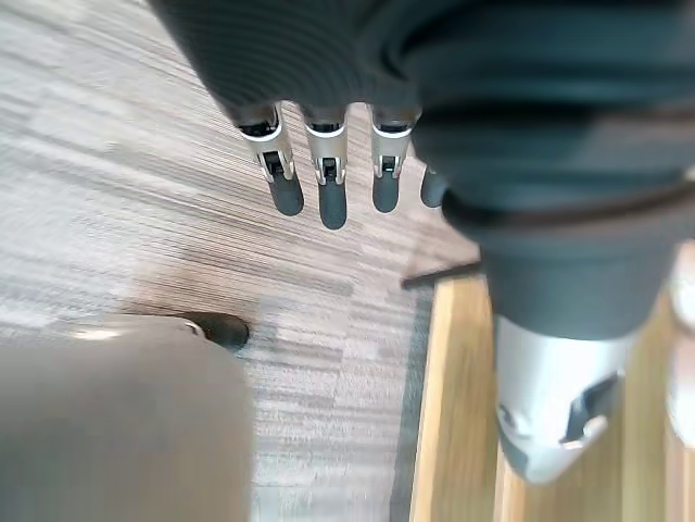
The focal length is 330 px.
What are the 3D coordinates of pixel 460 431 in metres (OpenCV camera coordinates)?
(0.169, 0.261, 0.538)

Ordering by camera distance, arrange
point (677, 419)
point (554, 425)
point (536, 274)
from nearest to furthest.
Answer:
point (536, 274) → point (554, 425) → point (677, 419)

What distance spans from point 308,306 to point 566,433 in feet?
1.73

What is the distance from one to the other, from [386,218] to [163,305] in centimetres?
43.0

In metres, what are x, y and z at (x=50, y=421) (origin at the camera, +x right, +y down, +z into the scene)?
(-0.104, 0.051, 0.111)

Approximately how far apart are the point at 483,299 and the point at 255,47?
564mm

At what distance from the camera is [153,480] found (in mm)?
130

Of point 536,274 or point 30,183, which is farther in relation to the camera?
point 30,183

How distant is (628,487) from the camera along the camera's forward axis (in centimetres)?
29.4

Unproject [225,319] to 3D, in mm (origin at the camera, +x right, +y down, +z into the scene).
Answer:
(-209, 77, 523)

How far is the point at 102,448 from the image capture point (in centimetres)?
11.9

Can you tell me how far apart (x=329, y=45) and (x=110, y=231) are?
1.860ft

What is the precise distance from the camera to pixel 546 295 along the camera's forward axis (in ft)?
0.22

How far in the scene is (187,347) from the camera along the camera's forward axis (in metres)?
0.18

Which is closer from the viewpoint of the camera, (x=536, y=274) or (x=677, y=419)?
(x=536, y=274)

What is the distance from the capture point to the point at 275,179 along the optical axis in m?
0.15

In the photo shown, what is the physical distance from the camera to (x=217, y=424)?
0.580ft

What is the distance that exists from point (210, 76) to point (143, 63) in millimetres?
632

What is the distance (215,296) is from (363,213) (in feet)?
1.03

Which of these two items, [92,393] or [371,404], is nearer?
[92,393]

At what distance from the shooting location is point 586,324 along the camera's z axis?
67 mm

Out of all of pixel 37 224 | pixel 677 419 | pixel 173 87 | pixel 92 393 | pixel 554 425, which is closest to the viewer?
pixel 554 425

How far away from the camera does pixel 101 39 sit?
52.1 cm
